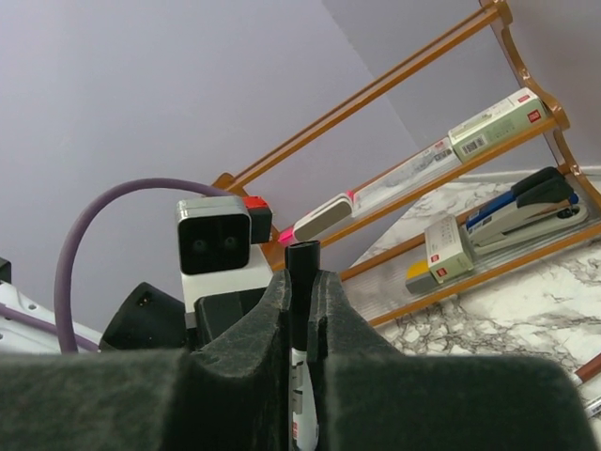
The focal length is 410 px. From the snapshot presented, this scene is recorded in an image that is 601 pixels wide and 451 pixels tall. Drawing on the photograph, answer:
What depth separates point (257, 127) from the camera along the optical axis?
31.54 inches

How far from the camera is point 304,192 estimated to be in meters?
0.848

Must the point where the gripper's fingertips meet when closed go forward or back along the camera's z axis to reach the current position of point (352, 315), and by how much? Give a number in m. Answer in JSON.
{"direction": "back", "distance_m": 0.050}

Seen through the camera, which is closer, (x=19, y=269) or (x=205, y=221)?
(x=205, y=221)

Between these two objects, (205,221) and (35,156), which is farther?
(35,156)

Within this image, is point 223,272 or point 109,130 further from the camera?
point 109,130

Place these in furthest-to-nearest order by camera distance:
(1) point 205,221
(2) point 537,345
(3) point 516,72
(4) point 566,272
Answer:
(3) point 516,72 > (4) point 566,272 > (2) point 537,345 > (1) point 205,221

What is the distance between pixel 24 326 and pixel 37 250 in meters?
0.408

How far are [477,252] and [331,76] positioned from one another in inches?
19.01

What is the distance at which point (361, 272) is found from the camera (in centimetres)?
75.7

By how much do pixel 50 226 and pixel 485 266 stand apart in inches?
27.06

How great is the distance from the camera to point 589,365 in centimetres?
35.3

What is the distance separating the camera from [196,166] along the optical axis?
30.26 inches

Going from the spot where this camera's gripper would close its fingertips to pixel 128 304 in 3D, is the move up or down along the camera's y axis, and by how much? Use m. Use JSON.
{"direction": "down", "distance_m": 0.036}

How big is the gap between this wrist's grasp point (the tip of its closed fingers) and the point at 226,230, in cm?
10.5

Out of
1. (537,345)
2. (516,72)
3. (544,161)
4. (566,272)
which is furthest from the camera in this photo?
(544,161)

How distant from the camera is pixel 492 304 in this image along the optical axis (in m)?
0.506

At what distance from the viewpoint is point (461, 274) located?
56.7 cm

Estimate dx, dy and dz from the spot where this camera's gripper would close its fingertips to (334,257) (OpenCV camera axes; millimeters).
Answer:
(68, 47, 686)

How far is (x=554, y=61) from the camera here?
526 millimetres

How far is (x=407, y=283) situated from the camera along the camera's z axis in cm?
60.1

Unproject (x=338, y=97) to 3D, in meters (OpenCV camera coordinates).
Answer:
(0.081, -0.269, 0.854)

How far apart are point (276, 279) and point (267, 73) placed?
0.738m

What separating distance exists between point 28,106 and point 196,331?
24.85 inches

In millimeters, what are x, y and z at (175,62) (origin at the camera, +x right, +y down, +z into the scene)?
(-222, -290, 740)

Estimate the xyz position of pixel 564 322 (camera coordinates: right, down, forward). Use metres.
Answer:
(0.285, 0.105, 0.417)

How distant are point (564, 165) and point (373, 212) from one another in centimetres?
29.9
